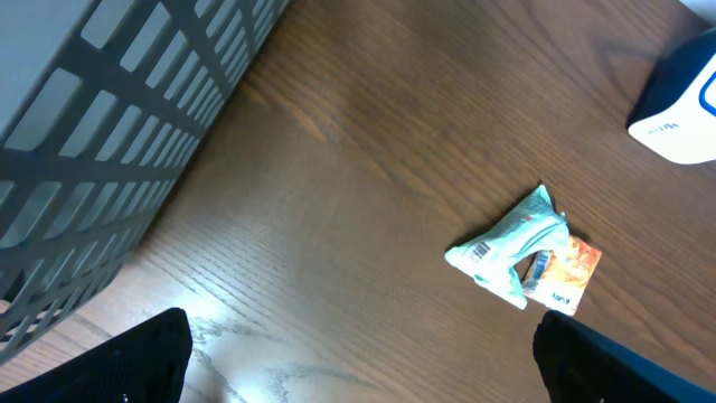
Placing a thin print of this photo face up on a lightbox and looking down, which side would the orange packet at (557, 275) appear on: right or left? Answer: Right.
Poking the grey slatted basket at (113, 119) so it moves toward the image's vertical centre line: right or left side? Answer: Left.
